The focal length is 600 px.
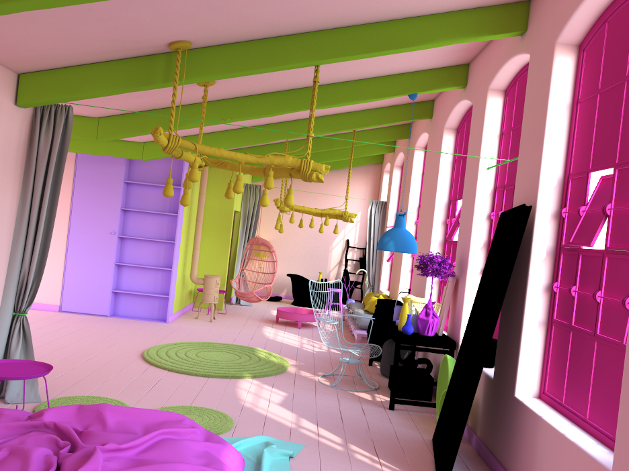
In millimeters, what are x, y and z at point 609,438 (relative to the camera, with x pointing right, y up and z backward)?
(1814, -1252, -3643)

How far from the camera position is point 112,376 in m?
6.57

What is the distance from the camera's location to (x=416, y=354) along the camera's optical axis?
8595 mm

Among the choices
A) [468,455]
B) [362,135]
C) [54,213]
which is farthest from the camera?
[362,135]

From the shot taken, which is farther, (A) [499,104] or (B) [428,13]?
(A) [499,104]

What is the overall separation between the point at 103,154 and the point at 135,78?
438 cm

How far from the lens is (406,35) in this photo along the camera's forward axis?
536cm

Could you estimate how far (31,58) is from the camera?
197 inches

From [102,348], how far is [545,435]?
5.78 meters

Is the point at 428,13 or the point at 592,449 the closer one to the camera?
the point at 592,449

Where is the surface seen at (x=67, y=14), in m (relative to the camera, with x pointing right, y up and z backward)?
(-1.74, 1.56, -4.23)

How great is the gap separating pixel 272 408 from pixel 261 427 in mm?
610

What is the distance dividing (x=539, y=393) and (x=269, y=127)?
6075 mm

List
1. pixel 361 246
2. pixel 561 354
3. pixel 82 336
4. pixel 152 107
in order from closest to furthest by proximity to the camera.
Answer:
pixel 561 354 → pixel 152 107 → pixel 82 336 → pixel 361 246

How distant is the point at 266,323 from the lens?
37.2 ft

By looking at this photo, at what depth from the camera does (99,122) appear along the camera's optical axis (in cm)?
735

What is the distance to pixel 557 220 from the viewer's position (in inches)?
185

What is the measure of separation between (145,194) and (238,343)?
3202mm

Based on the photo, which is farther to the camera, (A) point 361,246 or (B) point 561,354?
(A) point 361,246

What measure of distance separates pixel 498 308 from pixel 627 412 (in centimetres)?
139

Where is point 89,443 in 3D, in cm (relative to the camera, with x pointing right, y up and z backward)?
(-137, -126, -362)

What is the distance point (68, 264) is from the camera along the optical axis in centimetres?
1014

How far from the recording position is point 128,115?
735cm
